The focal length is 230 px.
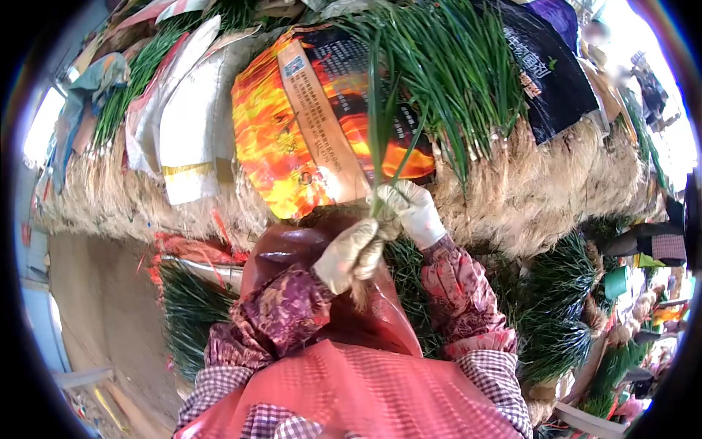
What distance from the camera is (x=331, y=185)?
0.386 meters

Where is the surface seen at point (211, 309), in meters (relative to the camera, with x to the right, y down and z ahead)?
(-0.561, 0.345, 0.665)

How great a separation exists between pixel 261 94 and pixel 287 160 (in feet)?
0.585

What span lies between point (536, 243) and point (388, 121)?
2.723 feet

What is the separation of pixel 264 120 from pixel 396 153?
0.873 ft

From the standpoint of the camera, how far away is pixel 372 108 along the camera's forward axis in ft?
1.079

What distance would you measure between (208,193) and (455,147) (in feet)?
1.705

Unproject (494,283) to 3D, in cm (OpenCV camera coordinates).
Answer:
(55.6, 26.6, 76.8)

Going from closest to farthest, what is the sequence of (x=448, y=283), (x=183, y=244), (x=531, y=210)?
(x=448, y=283) < (x=531, y=210) < (x=183, y=244)

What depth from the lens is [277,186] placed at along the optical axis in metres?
0.406

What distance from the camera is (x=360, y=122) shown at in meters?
0.353

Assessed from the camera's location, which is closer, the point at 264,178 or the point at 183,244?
the point at 264,178

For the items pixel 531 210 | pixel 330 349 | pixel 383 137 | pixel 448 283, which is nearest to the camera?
pixel 330 349

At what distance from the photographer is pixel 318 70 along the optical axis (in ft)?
1.192

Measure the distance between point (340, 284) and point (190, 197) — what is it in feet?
1.244

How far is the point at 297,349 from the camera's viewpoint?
325 mm

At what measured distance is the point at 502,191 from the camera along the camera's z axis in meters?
0.370

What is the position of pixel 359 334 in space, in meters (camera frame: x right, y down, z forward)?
(0.001, 0.209, 0.368)

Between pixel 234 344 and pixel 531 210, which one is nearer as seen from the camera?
pixel 234 344

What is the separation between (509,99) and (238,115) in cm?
60.6

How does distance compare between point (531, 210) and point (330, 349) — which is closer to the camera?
point (330, 349)

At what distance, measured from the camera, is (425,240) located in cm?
31.9

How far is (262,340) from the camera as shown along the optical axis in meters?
0.275
